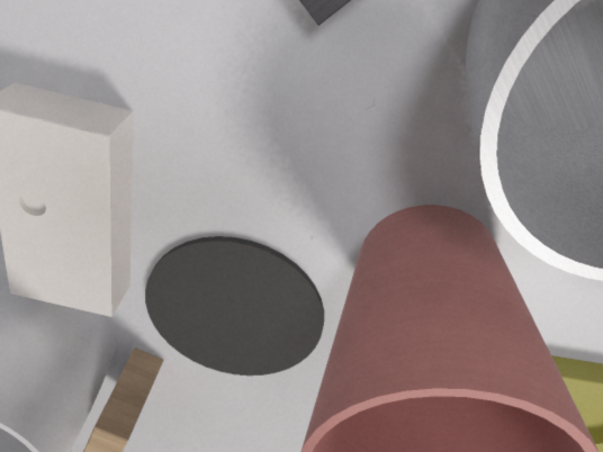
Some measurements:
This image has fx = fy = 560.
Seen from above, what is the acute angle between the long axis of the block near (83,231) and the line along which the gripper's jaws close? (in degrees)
78
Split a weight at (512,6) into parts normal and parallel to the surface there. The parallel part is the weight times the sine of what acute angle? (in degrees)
89
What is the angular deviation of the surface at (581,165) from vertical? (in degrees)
6
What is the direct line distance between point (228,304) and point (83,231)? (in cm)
7.9
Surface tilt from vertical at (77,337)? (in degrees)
4
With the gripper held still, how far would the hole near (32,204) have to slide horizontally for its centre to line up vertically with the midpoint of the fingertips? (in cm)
14.0
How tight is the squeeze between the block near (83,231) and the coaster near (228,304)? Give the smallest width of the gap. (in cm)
0.9
